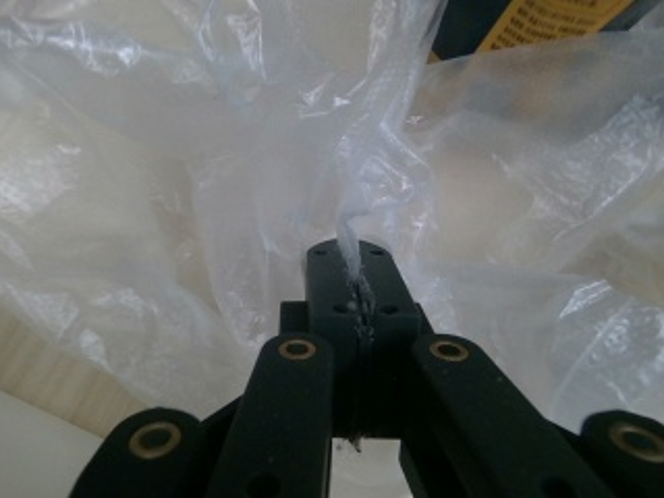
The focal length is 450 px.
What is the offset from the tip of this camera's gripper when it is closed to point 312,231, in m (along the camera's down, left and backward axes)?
(-0.013, 0.009, -0.024)

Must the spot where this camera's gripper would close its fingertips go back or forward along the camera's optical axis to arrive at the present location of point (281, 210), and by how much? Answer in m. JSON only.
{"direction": "forward", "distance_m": 0.028}

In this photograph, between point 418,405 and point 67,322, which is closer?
point 418,405

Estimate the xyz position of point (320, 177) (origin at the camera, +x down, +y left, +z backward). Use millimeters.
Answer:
(-23, 4, -142)

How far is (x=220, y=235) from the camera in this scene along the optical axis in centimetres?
14.5

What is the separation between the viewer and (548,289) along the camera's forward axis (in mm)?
150

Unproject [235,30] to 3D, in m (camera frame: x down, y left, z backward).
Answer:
(-0.079, 0.035, -0.160)

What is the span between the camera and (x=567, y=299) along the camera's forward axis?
0.151 metres

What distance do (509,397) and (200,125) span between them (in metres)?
0.135

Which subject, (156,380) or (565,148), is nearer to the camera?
(156,380)

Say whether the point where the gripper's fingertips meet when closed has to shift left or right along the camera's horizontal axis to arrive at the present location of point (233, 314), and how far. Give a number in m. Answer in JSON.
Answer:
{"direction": "left", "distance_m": 0.034}

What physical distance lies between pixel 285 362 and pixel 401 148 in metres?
0.103

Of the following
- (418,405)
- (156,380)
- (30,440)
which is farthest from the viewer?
(156,380)

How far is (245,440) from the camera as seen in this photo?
54 mm

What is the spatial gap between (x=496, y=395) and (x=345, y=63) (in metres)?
0.128

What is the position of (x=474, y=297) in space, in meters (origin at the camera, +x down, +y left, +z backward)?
(0.016, -0.046, -0.148)

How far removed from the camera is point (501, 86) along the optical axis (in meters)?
0.162

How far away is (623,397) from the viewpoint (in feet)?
0.487

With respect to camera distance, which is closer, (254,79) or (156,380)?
(156,380)

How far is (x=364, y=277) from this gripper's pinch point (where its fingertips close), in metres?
0.021

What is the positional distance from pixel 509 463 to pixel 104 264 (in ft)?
0.436

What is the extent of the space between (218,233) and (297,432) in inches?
3.89

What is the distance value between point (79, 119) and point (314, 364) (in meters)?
0.138

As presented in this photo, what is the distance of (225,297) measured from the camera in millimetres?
140

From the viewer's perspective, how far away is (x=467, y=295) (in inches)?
5.83

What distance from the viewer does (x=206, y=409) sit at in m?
0.134

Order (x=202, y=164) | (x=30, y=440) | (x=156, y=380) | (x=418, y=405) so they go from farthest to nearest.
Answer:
(x=202, y=164) → (x=156, y=380) → (x=30, y=440) → (x=418, y=405)
